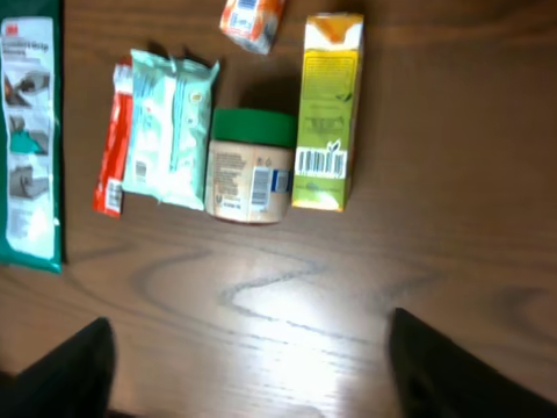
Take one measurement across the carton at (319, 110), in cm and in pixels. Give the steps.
True size ≈ 3.9 cm
Edges: (299, 109), (356, 113)
Apparent size = √((356 − 299)² + (113 − 109)²) = 57 px
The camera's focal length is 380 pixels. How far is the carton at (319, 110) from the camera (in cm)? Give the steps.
Distance from the camera = focal length × true size / apparent size = 380 × 3.9 / 57 = 26.0 cm
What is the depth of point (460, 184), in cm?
29.0
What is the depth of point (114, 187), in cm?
36.8
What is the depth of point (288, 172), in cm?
28.2
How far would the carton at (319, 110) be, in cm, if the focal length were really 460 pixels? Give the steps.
Distance from the camera = focal length × true size / apparent size = 460 × 3.9 / 57 = 31.5 cm
